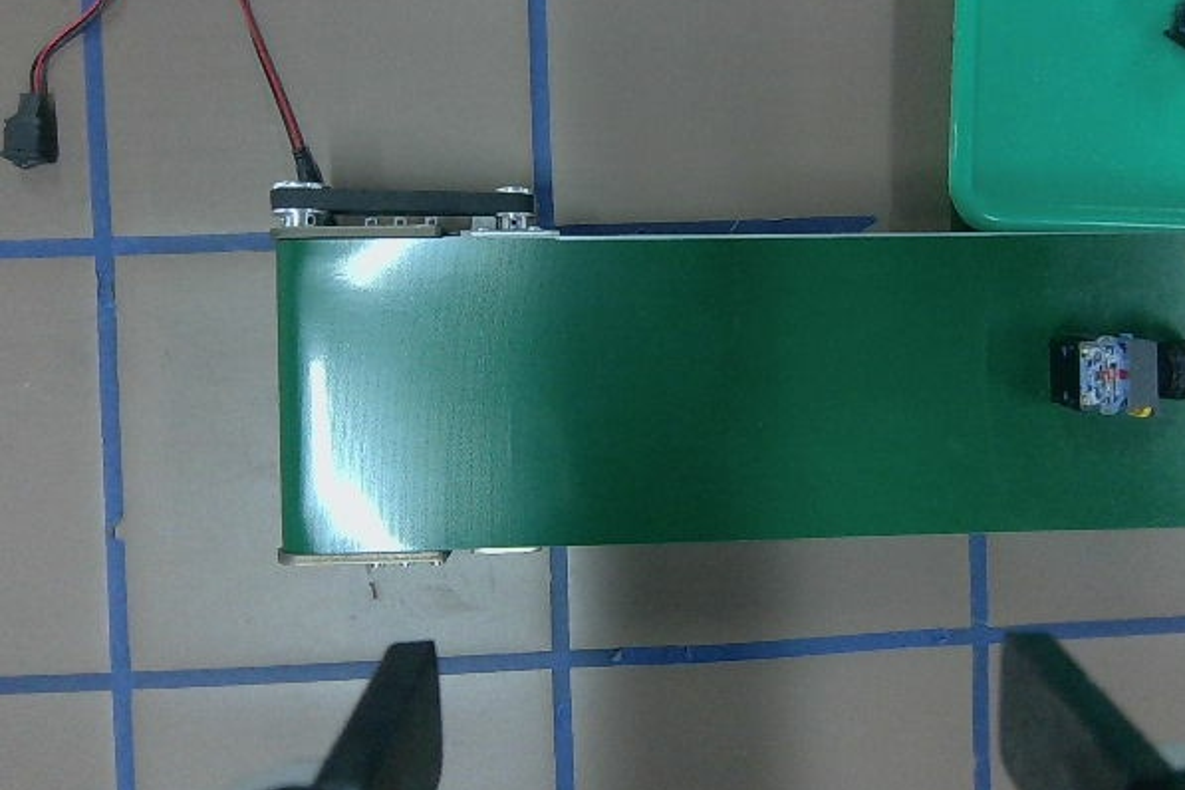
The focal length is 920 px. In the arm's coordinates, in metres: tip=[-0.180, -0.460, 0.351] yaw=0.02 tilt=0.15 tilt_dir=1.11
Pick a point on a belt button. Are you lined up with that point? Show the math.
Belt button: at (1130, 374)
Spot straight below the gripper: (631, 458)
Offset right in the picture ~ 0.236 m
Offset up in the picture ~ 0.036 m
Picture right, in the arm's axes = (cos(yaw), sin(yaw)) = (cos(0.02), sin(0.02)) = (1.000, 0.020)
Picture up, in the arm's axes = (-sin(yaw), cos(yaw)) = (-0.020, 1.000)
Move = offset right * picture right + offset up * picture up = 0.236 * (1.000, 0.020) + 0.036 * (-0.020, 1.000) = (0.235, 0.041) m
Goal = tip + move = (-0.180, -0.460) + (0.235, 0.041) = (0.055, -0.419) m
Length of the move = sqrt(0.235**2 + 0.041**2) = 0.239 m
Lined up (within 0.02 m)? 0.239 >= 0.02, so no
